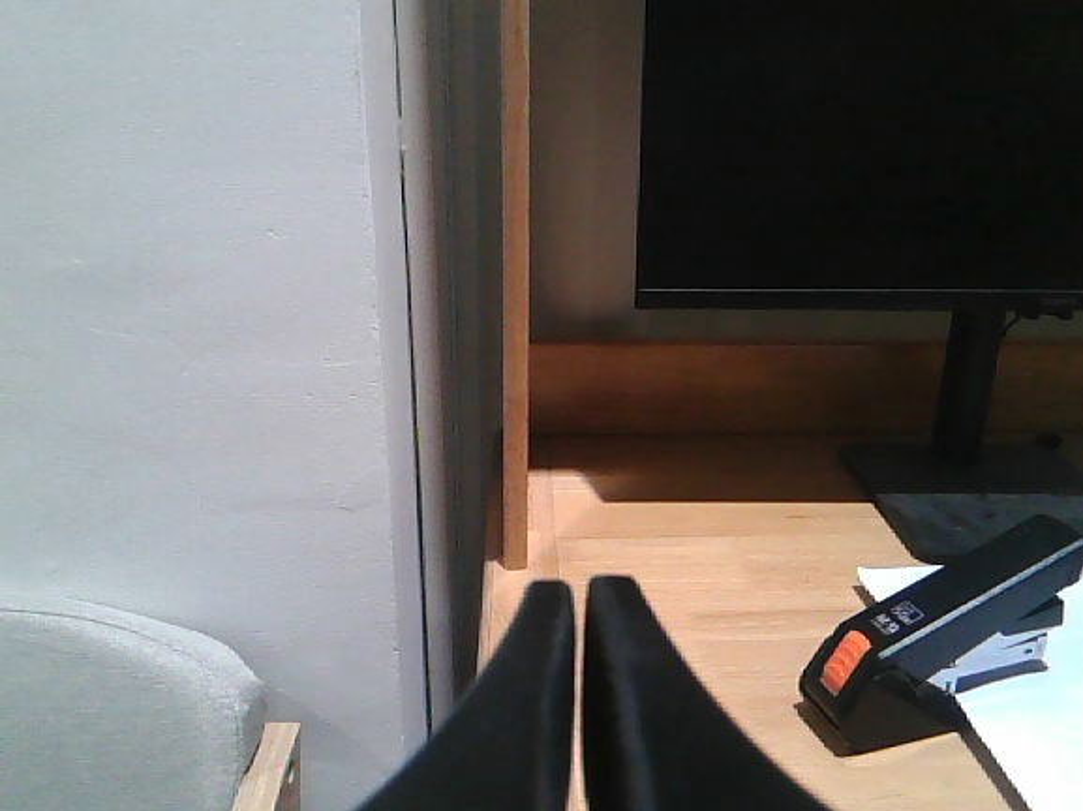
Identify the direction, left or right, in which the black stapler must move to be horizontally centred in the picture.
Left
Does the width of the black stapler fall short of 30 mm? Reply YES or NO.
NO
